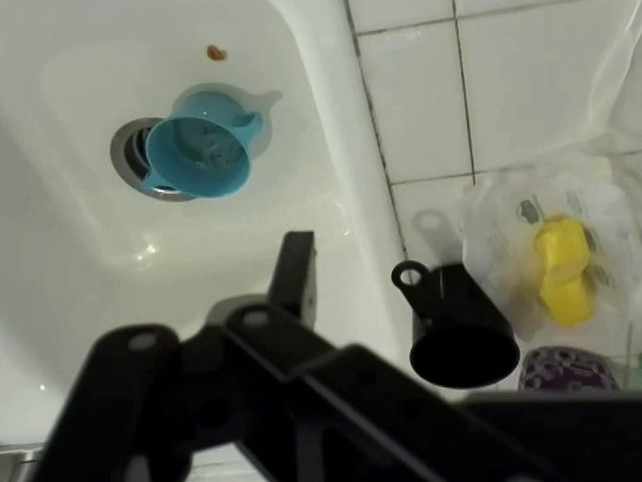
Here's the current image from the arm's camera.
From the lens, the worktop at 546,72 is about 365 millimeters away.
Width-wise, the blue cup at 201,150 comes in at 92 millimeters.
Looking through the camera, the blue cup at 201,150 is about 606 millimeters away.
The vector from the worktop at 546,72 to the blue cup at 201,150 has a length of 356 millimeters.
